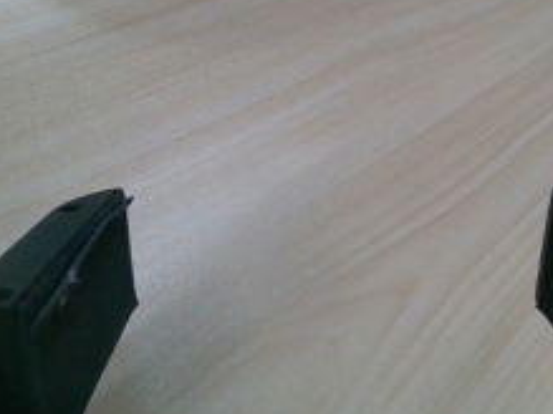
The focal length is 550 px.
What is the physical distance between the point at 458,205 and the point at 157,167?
99 millimetres

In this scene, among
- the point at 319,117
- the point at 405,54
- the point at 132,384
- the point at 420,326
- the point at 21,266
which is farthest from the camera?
the point at 405,54

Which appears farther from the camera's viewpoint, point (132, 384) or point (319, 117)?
point (319, 117)

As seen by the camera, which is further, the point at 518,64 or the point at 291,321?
the point at 518,64

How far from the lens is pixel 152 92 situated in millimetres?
168

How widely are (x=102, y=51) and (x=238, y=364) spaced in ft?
0.339

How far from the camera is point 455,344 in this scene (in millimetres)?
159

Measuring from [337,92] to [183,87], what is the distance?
54 millimetres

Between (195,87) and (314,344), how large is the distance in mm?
87

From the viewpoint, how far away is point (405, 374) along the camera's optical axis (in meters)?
0.150

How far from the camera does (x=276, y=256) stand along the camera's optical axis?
0.509ft

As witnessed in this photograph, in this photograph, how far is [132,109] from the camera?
163 mm

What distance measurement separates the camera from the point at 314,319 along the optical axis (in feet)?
0.493

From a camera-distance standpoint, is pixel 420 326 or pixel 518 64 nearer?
pixel 420 326

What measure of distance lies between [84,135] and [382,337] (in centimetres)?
10.1

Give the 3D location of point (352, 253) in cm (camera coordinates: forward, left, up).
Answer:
(16.3, -2.2, -1.4)

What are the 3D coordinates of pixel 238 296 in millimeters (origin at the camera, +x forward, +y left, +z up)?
(147, 10, -24)

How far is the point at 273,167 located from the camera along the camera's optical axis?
0.169 m

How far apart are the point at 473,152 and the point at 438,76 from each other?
0.035 metres

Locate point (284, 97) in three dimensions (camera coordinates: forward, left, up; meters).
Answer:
(0.183, -0.003, 0.037)

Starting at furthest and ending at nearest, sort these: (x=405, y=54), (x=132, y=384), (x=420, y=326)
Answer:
(x=405, y=54) → (x=420, y=326) → (x=132, y=384)

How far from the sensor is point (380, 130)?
0.189m

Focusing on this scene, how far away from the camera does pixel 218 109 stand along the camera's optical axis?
0.567 feet
